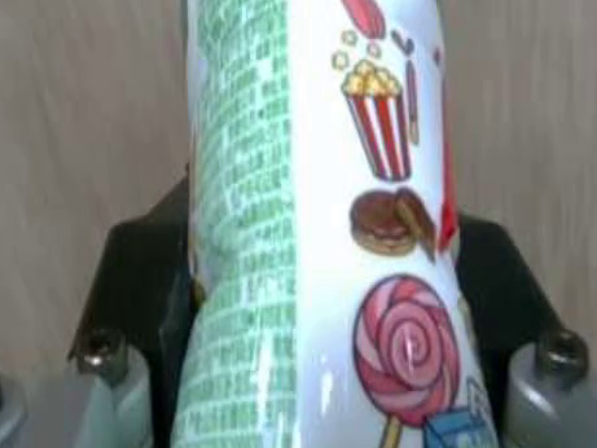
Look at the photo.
Question: Which is further off, pixel (7, 315) or pixel (541, 421)?
Answer: Pixel (7, 315).

Question: Next: depth of pixel (113, 11) minus depth of pixel (552, 381).
Answer: 0.125 m.

Question: depth from camera for pixel (523, 427)
Answer: 0.089 m.

Question: Pixel (29, 80): how much farther than pixel (534, 405)?
Answer: 0.108 m.

